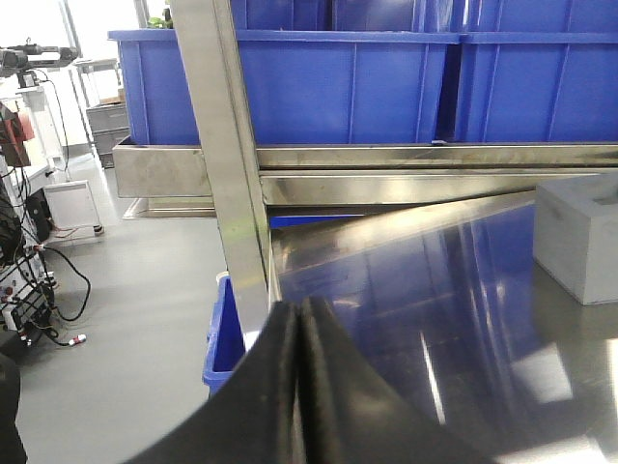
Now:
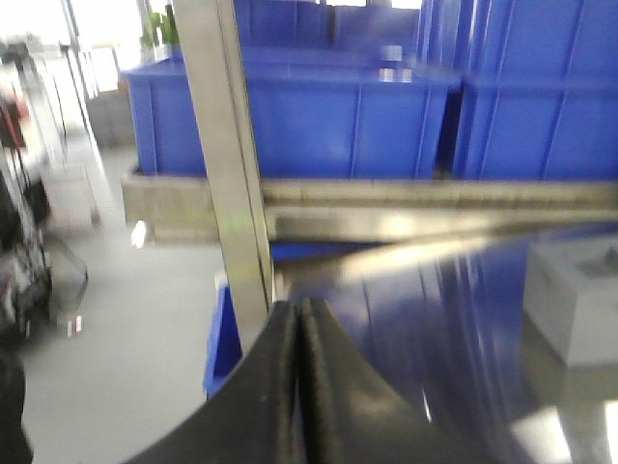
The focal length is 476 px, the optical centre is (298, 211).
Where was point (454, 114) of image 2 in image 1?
[453, 77]
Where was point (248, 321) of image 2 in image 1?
[247, 293]
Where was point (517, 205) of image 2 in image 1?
[522, 166]
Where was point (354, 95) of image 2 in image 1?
[350, 54]
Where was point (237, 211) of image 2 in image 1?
[231, 175]
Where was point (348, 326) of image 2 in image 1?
[348, 278]
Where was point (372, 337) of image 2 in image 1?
[374, 287]
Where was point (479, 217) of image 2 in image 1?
[483, 181]
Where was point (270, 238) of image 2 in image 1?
[268, 207]
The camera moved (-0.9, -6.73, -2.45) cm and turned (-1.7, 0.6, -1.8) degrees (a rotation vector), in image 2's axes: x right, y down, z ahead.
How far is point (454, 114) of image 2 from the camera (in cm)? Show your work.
Same point in image 1: (453, 77)
Lens distortion: small
With the camera's turn undone = (453, 77) rotated by (1.7, -0.6, 1.8) degrees = (453, 67)
Parallax in y = 67 - 114 = -47 px
Pixels from centre = 67 - 211 = -144 px
Depth = (focal length * move down - pixels from centre * move ahead) / parallax = (476 * (-6.73) - (-144) * (-2.45)) / (-47) = (-3203.48 - 352.8) / (-47) = -3556.28 / (-47) = 75.7 cm
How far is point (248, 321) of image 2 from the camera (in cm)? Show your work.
Same point in image 1: (247, 293)
Lens distortion: small
With the camera's turn undone = (247, 293) rotated by (1.7, -0.6, 1.8) degrees = (240, 277)
Parallax in y = 277 - 321 = -44 px
Pixels from centre = 277 - 211 = 66 px
Depth = (focal length * move down - pixels from centre * move ahead) / parallax = (476 * (-6.73) - 66 * (-2.45)) / (-44) = (-3203.48 - (-161.7)) / (-44) = -3041.78 / (-44) = 69.1 cm
